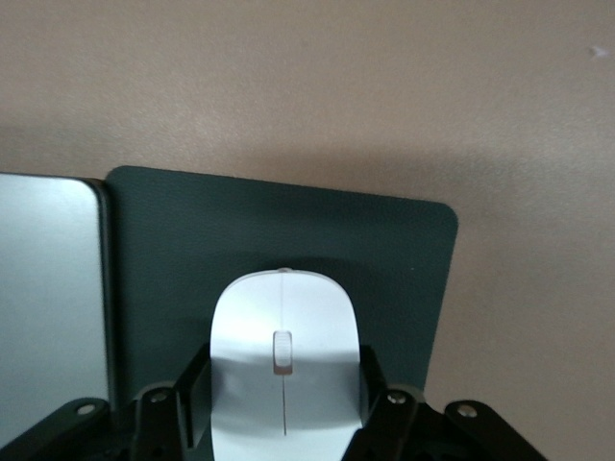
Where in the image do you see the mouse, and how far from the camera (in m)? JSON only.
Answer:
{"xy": [285, 327], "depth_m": 0.143}

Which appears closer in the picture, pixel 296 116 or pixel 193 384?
pixel 193 384

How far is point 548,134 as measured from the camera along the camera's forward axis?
6.58 inches

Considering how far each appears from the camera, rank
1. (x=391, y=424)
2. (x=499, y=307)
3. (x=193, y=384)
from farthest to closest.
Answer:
(x=499, y=307) > (x=193, y=384) > (x=391, y=424)

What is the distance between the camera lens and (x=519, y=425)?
197mm

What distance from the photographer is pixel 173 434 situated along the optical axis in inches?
3.54

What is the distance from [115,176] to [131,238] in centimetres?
2.9

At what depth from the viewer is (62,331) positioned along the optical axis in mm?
166

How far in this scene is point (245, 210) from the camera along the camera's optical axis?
16.9cm

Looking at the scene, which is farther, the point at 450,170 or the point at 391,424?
the point at 450,170

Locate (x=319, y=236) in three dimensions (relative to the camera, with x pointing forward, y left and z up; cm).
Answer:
(17.2, -0.4, -0.1)

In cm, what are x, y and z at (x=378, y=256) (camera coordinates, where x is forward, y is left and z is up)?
(17.5, -3.2, -1.0)

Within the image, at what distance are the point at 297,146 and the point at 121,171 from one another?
0.258 feet

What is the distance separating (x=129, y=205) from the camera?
167mm

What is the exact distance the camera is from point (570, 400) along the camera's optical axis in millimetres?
195

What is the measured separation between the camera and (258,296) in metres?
0.144

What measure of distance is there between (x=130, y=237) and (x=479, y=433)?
155mm

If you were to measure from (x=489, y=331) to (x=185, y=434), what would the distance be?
5.81 inches
